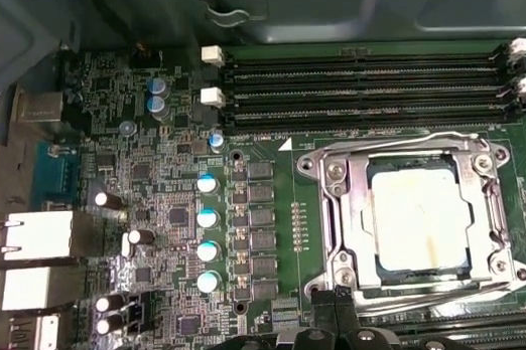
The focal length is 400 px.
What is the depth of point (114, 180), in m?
0.178
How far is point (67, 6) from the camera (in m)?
0.145
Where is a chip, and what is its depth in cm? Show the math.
Position in the image: (260, 192)
Edge pixels: (248, 193), (273, 193)
Size in the image = 273 - 248 = 25 px
Physical size: about 1.1 cm
Distance = focal length * physical size / size in the image = 400 * 1.1 / 25 = 17.6 cm
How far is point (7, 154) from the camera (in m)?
0.149
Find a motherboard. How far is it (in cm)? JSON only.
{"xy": [445, 179], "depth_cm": 18.0}
